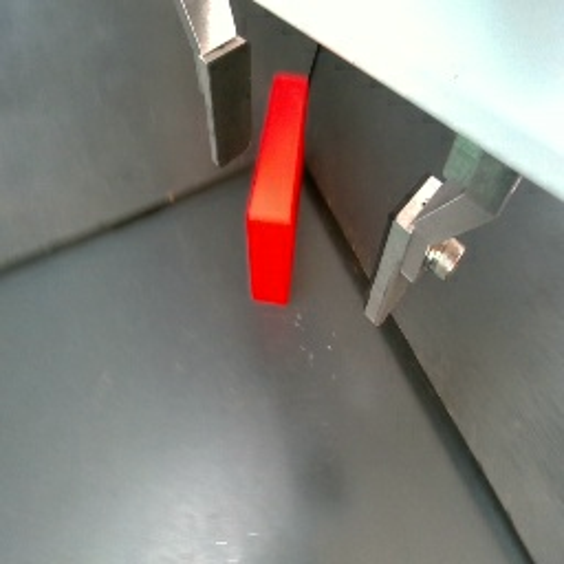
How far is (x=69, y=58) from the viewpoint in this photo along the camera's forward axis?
22.9cm

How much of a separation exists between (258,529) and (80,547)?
0.296ft

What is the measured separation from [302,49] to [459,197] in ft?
0.739

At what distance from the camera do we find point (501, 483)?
6.81 inches

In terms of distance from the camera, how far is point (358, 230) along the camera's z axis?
0.791 ft

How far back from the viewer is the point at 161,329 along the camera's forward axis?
8.88 inches

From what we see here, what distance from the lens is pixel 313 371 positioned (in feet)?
0.703

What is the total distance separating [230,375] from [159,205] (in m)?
0.123

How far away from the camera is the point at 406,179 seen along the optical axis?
0.222m

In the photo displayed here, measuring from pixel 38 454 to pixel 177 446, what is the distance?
7.7 centimetres

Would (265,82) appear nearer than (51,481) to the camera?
No

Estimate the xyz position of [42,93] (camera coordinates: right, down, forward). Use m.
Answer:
(-0.155, -0.096, 0.228)

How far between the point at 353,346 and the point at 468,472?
81 mm

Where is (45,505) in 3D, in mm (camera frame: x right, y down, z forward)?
(-122, 88, 180)

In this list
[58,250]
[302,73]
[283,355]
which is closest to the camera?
[283,355]

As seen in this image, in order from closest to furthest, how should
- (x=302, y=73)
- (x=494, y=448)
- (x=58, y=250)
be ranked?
(x=494, y=448)
(x=58, y=250)
(x=302, y=73)

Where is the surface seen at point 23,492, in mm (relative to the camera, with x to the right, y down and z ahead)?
(-135, 84, 183)

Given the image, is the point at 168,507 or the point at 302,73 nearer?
the point at 168,507

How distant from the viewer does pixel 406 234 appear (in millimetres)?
105

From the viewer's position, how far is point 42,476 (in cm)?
18.6

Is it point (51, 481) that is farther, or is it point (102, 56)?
point (102, 56)

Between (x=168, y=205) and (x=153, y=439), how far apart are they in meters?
0.136

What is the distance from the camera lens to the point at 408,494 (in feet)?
0.604
